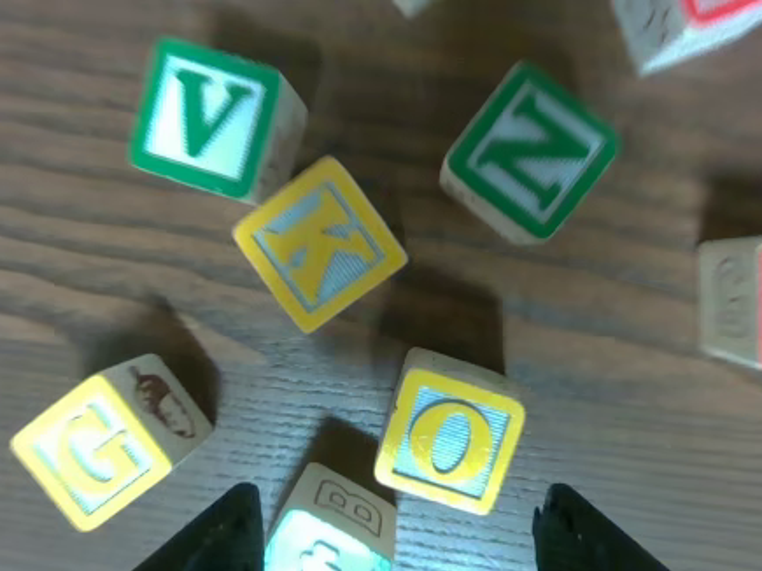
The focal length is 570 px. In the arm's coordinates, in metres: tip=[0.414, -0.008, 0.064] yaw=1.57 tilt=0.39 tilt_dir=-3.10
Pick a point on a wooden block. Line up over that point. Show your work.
Wooden block: at (454, 426)
Spot straight below the gripper: (393, 446)
Offset right in the picture: about 0.015 m
Offset up in the picture: about 0.005 m
Picture right, in the arm's axes = (cos(yaw), sin(yaw)) = (cos(1.57), sin(1.57)) = (0.001, 1.000)
Picture up, in the arm's axes = (-sin(yaw), cos(yaw)) = (-1.000, 0.001)
Move = offset right * picture right + offset up * picture up = 0.015 * (0.001, 1.000) + 0.005 * (-1.000, 0.001) = (-0.005, 0.015) m
Target = tip + move = (0.414, -0.008) + (-0.005, 0.015) = (0.409, 0.007) m
Length of the move = sqrt((-0.005)^2 + 0.015^2) = 0.016 m
Lined up before moving (within 0.02 m)? 0.016 < 0.02, so yes
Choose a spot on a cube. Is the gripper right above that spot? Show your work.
Cube: at (225, 114)
Spot straight below the gripper: (393, 446)
Offset right in the picture: about -0.038 m
Offset up in the picture: about 0.077 m
Picture right, in the arm's axes = (cos(yaw), sin(yaw)) = (cos(1.57), sin(1.57)) = (0.001, 1.000)
Picture up, in the arm's axes = (-sin(yaw), cos(yaw)) = (-1.000, 0.001)
Move = offset right * picture right + offset up * picture up = -0.038 * (0.001, 1.000) + 0.077 * (-1.000, 0.001) = (-0.077, -0.038) m
Target = tip + move = (0.414, -0.008) + (-0.077, -0.038) = (0.337, -0.046) m
Length of the move = sqrt((-0.077)^2 + (-0.038)^2) = 0.086 m
Lined up (within 0.02 m)? 0.086 >= 0.02, so no
